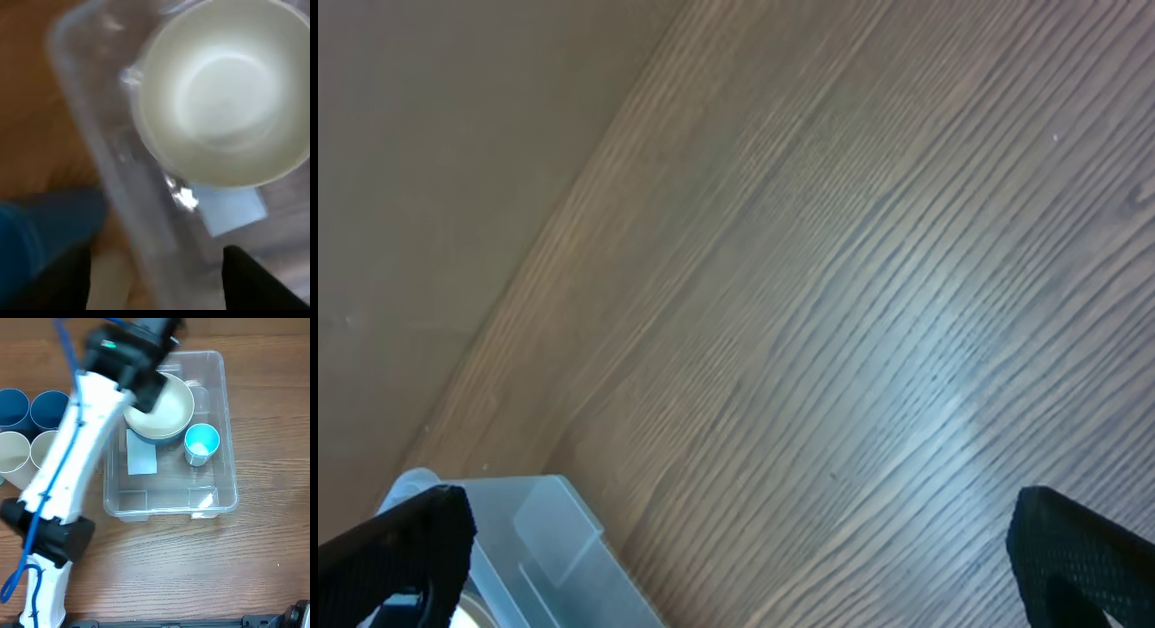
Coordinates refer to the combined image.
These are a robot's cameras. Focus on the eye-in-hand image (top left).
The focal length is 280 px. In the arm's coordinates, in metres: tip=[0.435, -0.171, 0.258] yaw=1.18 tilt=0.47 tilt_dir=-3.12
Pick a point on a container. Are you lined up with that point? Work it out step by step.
Container: at (295, 241)
Spot straight below the gripper: (200, 178)
Error right in the picture ≈ 0.114 m
Error up in the picture ≈ -0.073 m
Picture right, in the arm's axes = (cos(yaw), sin(yaw)) = (cos(1.18), sin(1.18)) = (0.381, 0.925)
Picture up, in the arm's axes = (-sin(yaw), cos(yaw)) = (-0.925, 0.381)
Move = error right * picture right + error up * picture up = 0.114 * (0.381, 0.925) + (-0.073) * (-0.925, 0.381) = (0.111, 0.078) m
New position = tip + move = (0.435, -0.171) + (0.111, 0.078) = (0.546, -0.093) m
Distance to move = sqrt(0.111^2 + 0.078^2) = 0.136 m
Lined up (within 0.02 m)? 0.136 >= 0.02, so no
